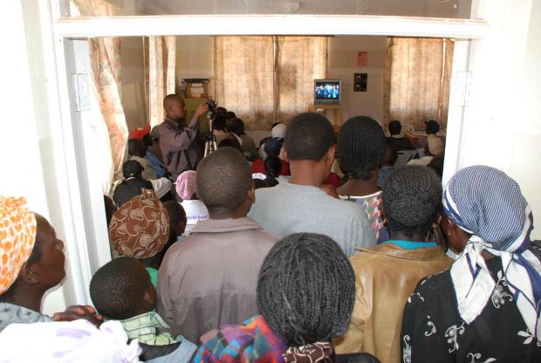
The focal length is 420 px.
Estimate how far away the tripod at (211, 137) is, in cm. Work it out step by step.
Opposite edges: (210, 116), (205, 157)
True size ~ 40.2 cm
Apparent size = sqrt((210 - 205)**2 + (157 - 116)**2) = 41 px
Distance from the camera = focal length * true size / apparent size = 420 * 40.2 / 41 = 411.8 cm
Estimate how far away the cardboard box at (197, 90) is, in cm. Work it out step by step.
Opposite edges: (185, 90), (208, 90)
True size ~ 36.5 cm
Apparent size = 208 - 185 = 23 px
Distance from the camera = focal length * true size / apparent size = 420 * 36.5 / 23 = 666.5 cm
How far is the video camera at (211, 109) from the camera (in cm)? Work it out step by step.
Opposite edges: (211, 99), (212, 119)
True size ~ 19.1 cm
Apparent size = sqrt((212 - 211)**2 + (119 - 99)**2) = 20 px
Distance from the camera = focal length * true size / apparent size = 420 * 19.1 / 20 = 401.1 cm
